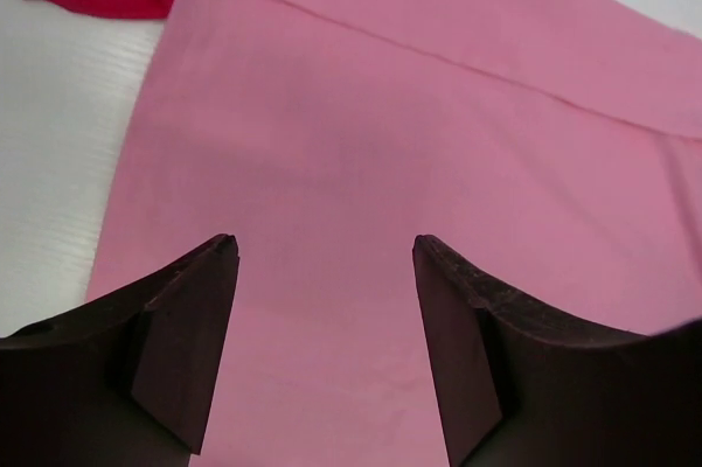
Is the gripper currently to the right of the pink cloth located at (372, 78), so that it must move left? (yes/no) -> No.
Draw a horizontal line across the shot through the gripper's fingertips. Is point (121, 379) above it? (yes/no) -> No.
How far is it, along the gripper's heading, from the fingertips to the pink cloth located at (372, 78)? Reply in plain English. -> Roughly 12.7 cm.
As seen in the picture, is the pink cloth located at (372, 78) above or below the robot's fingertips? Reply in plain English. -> In the picture, the pink cloth located at (372, 78) is above the robot's fingertips.
